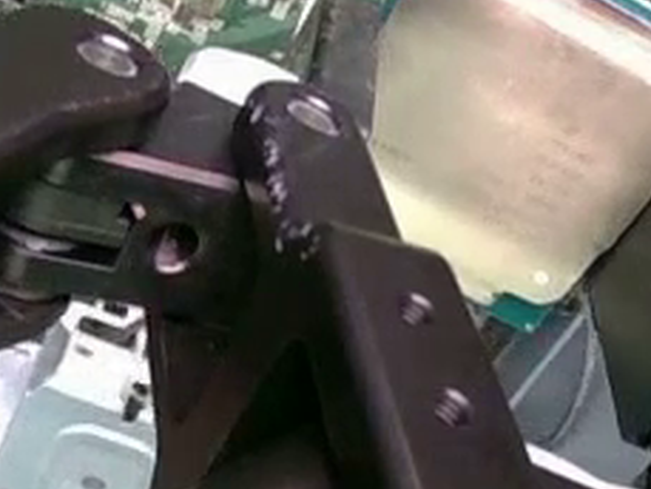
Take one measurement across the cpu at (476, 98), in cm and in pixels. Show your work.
True size: about 4.3 cm
Edge pixels: (375, 36), (647, 203)
Size in the image = sqrt((647 - 375)^2 + (203 - 36)^2) = 319 px
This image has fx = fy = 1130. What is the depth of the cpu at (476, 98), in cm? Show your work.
Distance from the camera = focal length * true size / size in the image = 1130 * 4.3 / 319 = 15.2 cm
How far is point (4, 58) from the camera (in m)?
0.094
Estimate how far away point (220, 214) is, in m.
0.104
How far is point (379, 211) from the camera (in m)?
0.102
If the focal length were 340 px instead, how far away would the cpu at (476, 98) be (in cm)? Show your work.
Distance from the camera = focal length * true size / size in the image = 340 * 4.3 / 319 = 4.6 cm
